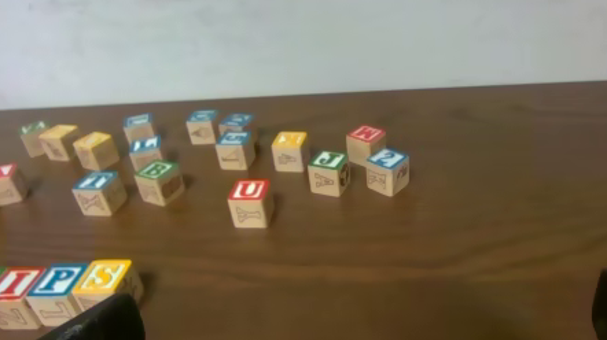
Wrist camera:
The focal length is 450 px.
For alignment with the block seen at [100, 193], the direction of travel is left.
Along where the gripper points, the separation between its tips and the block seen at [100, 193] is 0.275 m.
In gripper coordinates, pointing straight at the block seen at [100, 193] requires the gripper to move down.
